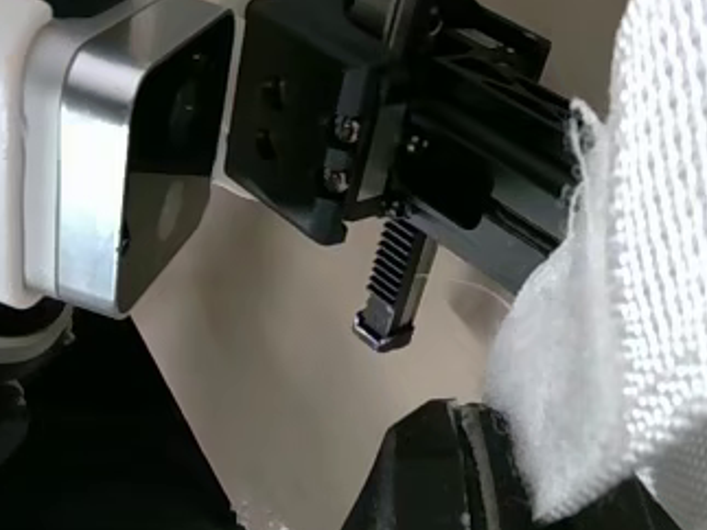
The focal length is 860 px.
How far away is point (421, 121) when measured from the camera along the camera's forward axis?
0.516 ft

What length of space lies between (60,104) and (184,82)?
2.0 centimetres

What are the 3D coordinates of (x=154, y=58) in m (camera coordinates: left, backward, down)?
(0.026, -0.117, -0.027)

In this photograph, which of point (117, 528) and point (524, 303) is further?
point (117, 528)

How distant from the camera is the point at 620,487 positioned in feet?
0.220

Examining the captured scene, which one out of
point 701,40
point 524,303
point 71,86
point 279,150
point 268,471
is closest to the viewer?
point 701,40

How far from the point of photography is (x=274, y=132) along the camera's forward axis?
0.520 feet

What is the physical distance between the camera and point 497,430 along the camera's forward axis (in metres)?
0.075

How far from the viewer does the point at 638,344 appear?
0.201 ft

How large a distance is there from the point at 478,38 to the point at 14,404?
0.677 feet

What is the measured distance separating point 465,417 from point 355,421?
222mm

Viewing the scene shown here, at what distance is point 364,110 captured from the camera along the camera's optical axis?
148 mm

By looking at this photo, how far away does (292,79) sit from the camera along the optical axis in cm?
15.2

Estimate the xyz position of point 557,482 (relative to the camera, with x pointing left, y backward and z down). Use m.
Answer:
(-0.016, -0.066, 0.017)

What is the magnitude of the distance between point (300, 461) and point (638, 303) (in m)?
0.272

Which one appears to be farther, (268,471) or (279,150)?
(268,471)

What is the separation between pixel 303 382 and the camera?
318 millimetres

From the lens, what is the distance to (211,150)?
6.17 inches

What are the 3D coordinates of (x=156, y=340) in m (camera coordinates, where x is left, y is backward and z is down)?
(0.092, -0.409, 0.036)

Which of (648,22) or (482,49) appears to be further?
(482,49)

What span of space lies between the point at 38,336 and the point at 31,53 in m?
0.185

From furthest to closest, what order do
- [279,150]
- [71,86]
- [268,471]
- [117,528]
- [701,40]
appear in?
[117,528], [268,471], [279,150], [71,86], [701,40]

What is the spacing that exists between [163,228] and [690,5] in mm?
99
